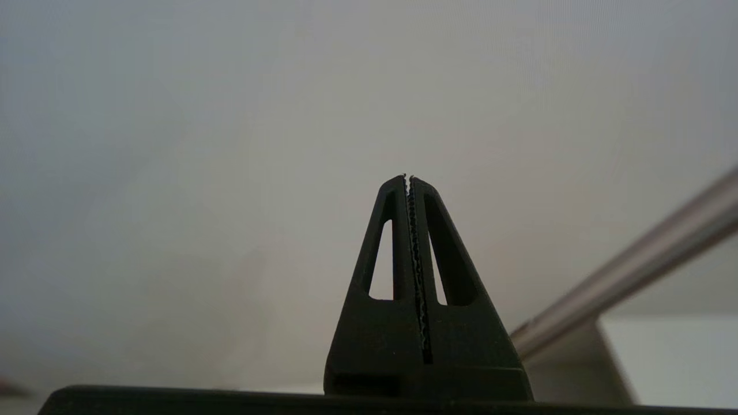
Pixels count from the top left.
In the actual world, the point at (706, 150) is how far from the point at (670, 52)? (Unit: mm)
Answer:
approx 164 mm
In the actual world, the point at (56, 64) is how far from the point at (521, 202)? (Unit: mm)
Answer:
approx 417 mm
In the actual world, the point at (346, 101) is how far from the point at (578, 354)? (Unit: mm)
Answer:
approx 914 mm
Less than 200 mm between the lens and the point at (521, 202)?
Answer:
Nope
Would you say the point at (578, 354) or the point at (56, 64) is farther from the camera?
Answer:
I think the point at (578, 354).
